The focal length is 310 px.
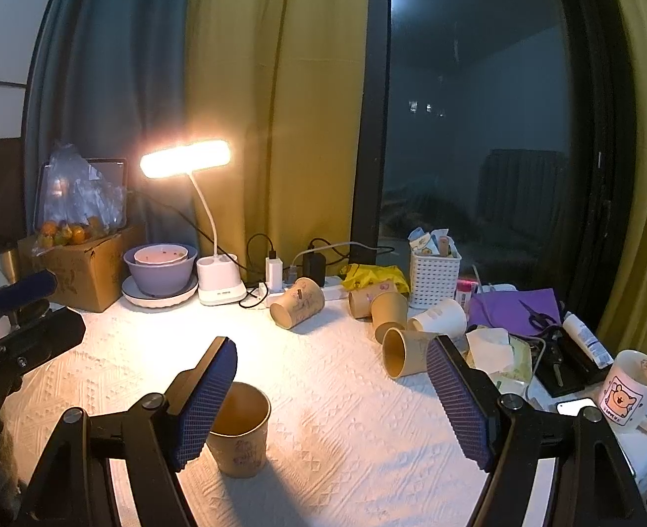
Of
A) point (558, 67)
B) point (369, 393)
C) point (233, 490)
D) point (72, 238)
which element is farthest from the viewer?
point (558, 67)

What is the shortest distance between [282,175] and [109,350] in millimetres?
463

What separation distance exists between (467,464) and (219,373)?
304 mm

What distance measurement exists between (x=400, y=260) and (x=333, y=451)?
0.502m

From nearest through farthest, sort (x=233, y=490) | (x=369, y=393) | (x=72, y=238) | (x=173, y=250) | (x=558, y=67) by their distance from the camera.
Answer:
1. (x=233, y=490)
2. (x=369, y=393)
3. (x=72, y=238)
4. (x=173, y=250)
5. (x=558, y=67)

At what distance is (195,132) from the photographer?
53.1 centimetres

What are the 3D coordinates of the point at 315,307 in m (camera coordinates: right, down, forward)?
(-0.015, 0.080, 0.549)

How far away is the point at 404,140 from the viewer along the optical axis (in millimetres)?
670

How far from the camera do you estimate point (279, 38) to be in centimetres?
48.3

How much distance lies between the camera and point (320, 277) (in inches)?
25.17

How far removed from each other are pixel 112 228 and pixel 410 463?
0.685 metres

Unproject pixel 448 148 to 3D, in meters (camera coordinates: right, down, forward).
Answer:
(0.325, -0.298, 0.707)

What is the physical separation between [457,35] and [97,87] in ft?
3.144

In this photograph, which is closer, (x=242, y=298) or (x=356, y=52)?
(x=356, y=52)

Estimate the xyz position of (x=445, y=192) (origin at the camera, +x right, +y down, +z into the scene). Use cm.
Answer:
(32.1, -18.5, 74.2)

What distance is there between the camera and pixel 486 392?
0.074 meters

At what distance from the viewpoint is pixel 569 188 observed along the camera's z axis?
2.887 ft

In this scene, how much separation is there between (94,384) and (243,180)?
1.519 feet

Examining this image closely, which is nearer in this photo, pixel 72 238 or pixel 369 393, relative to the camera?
pixel 369 393

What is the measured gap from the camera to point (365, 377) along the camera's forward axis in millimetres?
408

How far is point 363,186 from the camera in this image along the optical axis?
2.197ft

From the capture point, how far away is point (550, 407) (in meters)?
0.295
